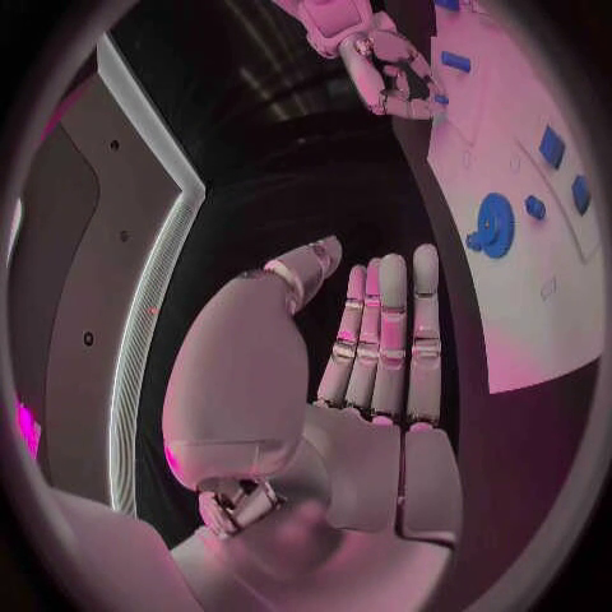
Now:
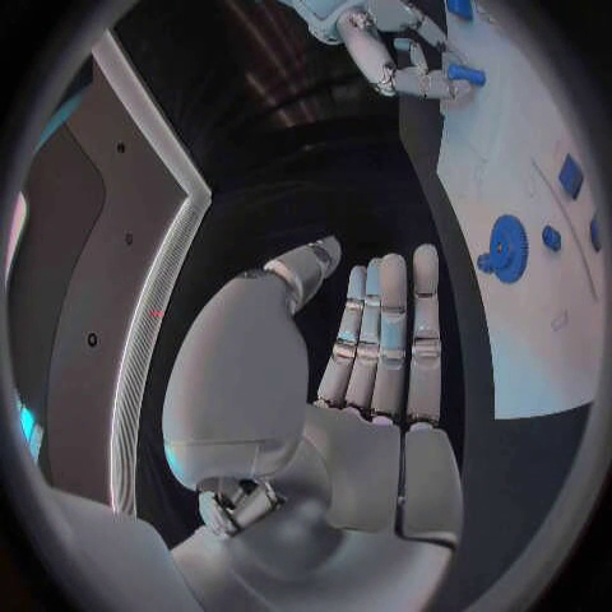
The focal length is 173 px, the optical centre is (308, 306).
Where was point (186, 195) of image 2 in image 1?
[180, 191]
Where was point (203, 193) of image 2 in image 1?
[197, 188]
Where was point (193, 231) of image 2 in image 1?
[187, 227]
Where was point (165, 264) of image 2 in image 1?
[160, 261]
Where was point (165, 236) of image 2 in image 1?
[159, 233]
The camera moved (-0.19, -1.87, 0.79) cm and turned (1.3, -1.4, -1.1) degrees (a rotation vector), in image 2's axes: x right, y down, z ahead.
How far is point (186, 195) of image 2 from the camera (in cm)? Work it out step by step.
Match in image 1: (180, 191)
Lens distortion: too large to triangulate
Estimated depth ≈ 125.6 cm
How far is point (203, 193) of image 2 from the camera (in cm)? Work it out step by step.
Match in image 1: (197, 188)
Lens distortion: too large to triangulate
Estimated depth ≈ 138.5 cm
